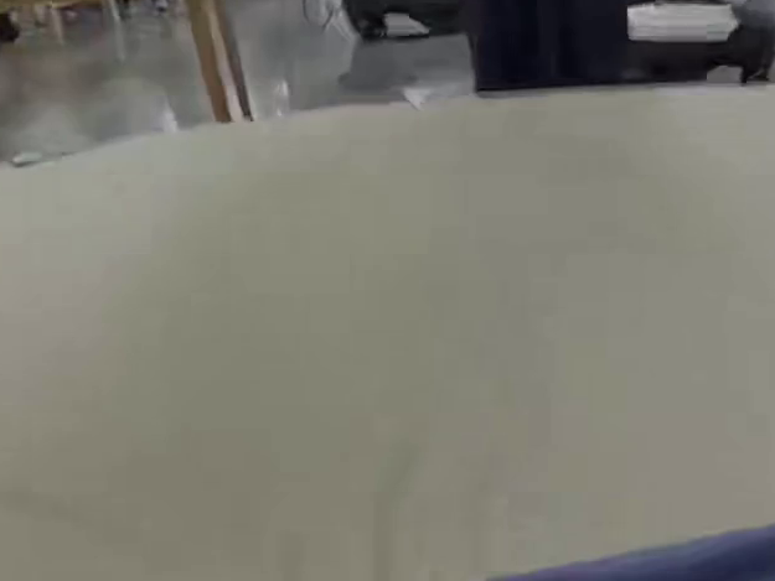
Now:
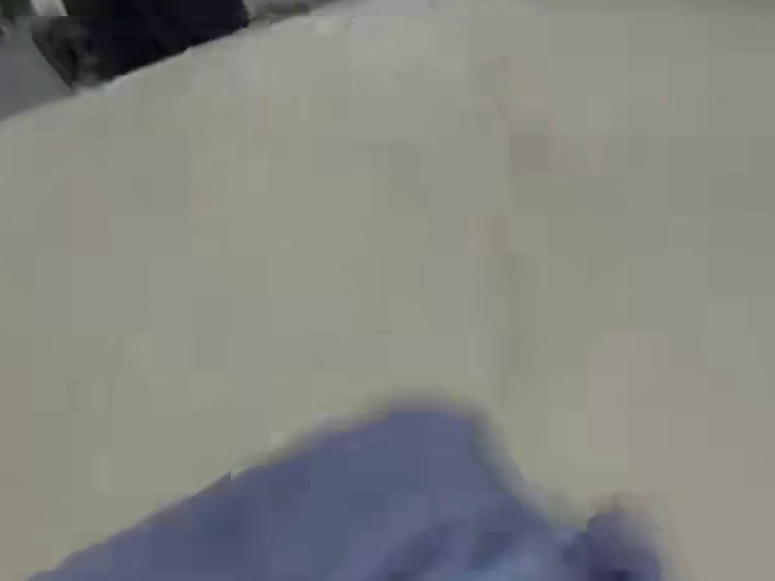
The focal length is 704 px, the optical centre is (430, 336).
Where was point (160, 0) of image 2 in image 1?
[565, 31]
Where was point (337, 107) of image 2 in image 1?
out of view
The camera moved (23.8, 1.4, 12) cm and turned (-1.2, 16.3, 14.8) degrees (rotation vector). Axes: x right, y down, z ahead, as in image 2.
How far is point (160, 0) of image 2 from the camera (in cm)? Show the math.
Match in image 1: (565, 31)
Lens distortion: too large to triangulate
Depth ~ 117.1 cm
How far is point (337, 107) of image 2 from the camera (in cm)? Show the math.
Match in image 1: out of view, so can't triangulate
Depth ~ 64.4 cm
